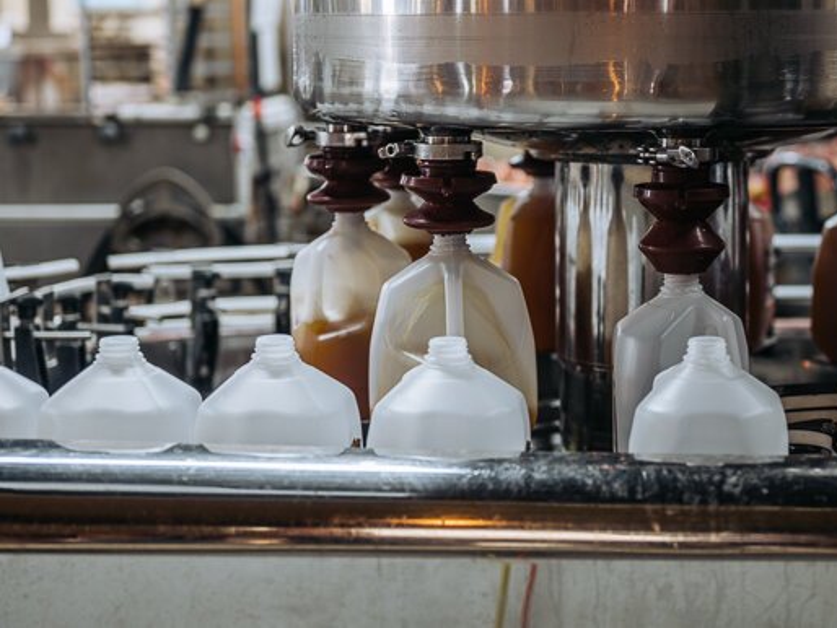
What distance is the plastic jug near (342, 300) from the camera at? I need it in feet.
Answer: I'd say 7.6 ft.
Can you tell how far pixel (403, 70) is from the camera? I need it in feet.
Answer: 6.7 ft or so.
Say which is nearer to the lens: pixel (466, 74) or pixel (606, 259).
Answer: Looks like pixel (466, 74).
